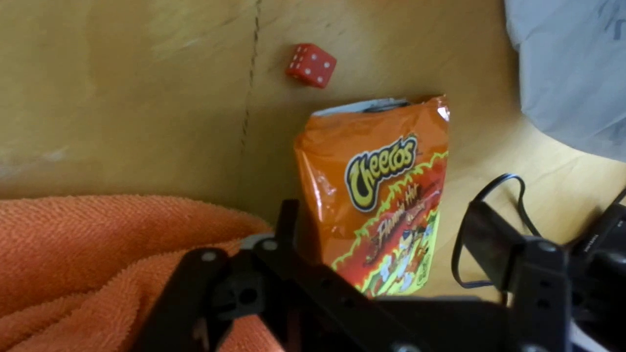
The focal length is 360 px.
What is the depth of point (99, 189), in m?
0.145
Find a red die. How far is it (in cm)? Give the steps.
Pixel: (311, 66)
Edges: (292, 57), (332, 74)
Span in the image = sqrt((332 - 292)^2 + (74 - 57)^2) = 43 px
Physical span: about 1.9 cm
Depth = focal length * physical span / span in the image = 360 * 1.9 / 43 = 15.9 cm
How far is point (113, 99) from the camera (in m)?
0.138
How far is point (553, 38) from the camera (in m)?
0.230
